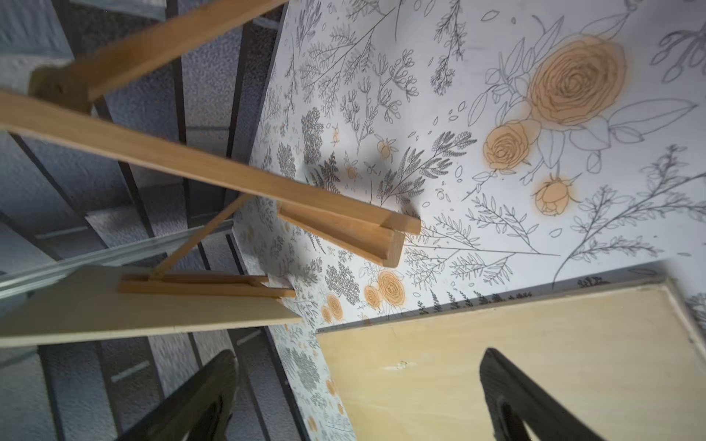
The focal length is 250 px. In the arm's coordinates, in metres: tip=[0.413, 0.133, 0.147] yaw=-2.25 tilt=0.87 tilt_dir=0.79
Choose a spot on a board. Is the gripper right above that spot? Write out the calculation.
Board: at (609, 346)
Going straight down, the gripper lands at: (502, 250)
Gap right in the picture ≈ 0.064 m
Gap up in the picture ≈ -0.031 m
Picture right, in the arm's axes = (cos(yaw), sin(yaw)) = (cos(-2.25), sin(-2.25)) = (-0.628, -0.778)
Picture up, in the arm's axes = (-sin(yaw), cos(yaw)) = (0.778, -0.628)
Move = gap right · picture right + gap up · picture up = 0.064 · (-0.628, -0.778) + (-0.031) · (0.778, -0.628) = (-0.064, -0.030) m
New position = tip + move = (0.413, 0.133) + (-0.064, -0.030) = (0.349, 0.103) m
Length of the move = √((-0.064)² + (-0.030)²) = 0.071 m
Lined up (within 0.02 m)? 0.071 ≥ 0.02, so no
